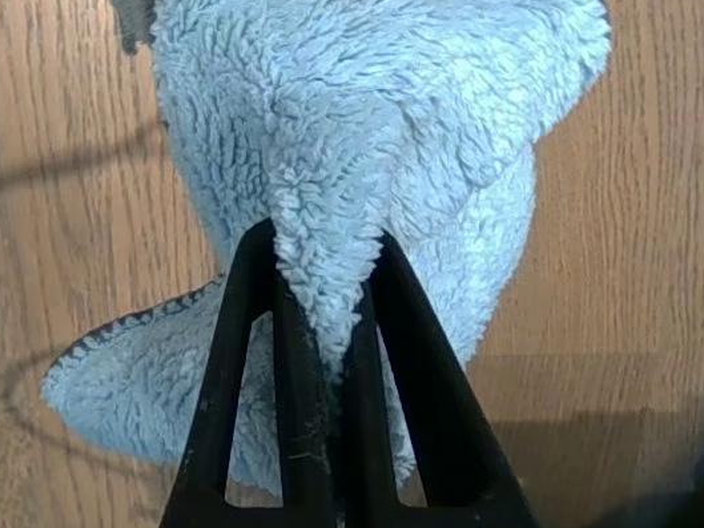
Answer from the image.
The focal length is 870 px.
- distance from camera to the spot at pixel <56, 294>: 0.483 metres
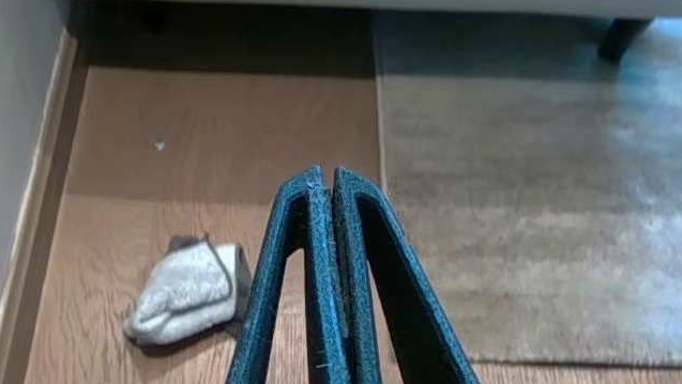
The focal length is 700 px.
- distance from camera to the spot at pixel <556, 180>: 0.910 metres
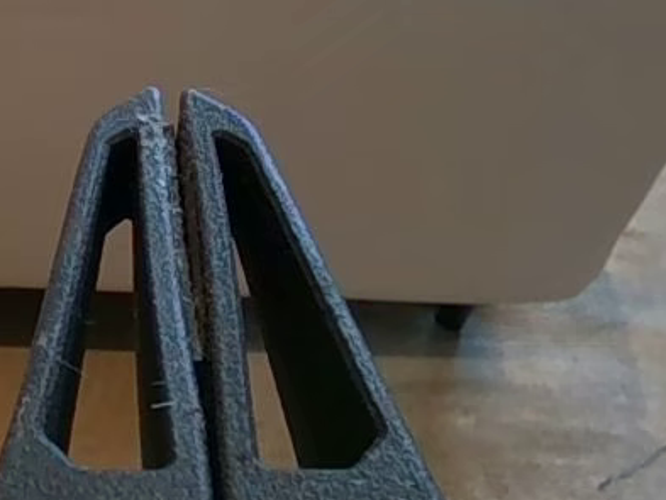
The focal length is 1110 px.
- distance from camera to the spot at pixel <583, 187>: 1.134 metres
